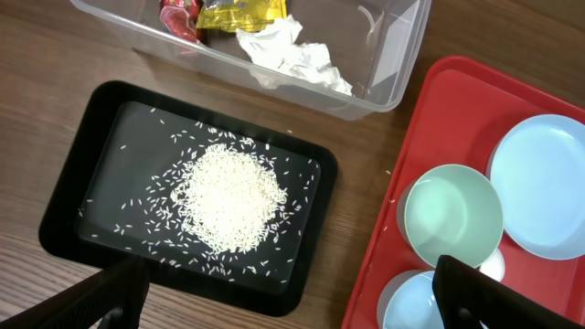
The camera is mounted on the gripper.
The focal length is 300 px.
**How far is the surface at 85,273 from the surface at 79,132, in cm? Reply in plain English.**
Straight-line distance, the surface at 85,273 to the surface at 79,132: 15.4 centimeters.

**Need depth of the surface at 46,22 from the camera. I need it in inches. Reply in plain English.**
Relative to the camera, the surface at 46,22 sits at a depth of 13.3 inches.

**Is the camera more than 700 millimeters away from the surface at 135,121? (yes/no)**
no

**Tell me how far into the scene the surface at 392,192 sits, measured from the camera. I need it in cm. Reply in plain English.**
Along the camera's viewing axis, the surface at 392,192 is 36.8 centimeters out.

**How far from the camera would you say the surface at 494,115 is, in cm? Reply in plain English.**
Relative to the camera, the surface at 494,115 sits at a depth of 39.4 centimeters.

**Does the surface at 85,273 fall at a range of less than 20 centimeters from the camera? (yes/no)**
no

